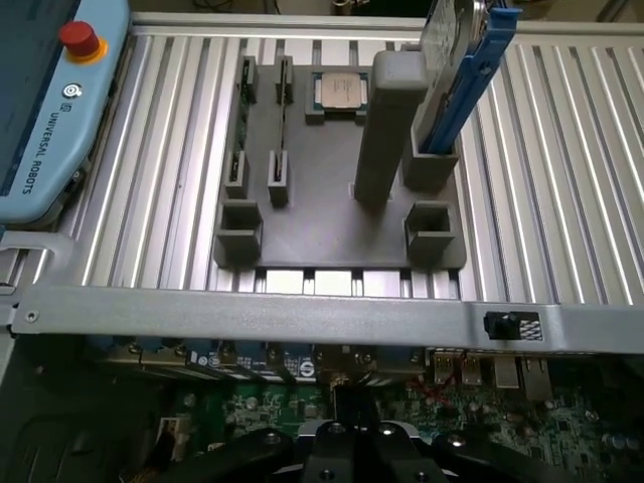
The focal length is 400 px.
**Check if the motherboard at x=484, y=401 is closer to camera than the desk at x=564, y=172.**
yes

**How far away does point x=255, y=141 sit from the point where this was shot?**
approximately 36.2 centimeters

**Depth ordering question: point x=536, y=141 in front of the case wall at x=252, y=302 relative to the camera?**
no

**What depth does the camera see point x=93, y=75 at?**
approximately 35.6 centimeters

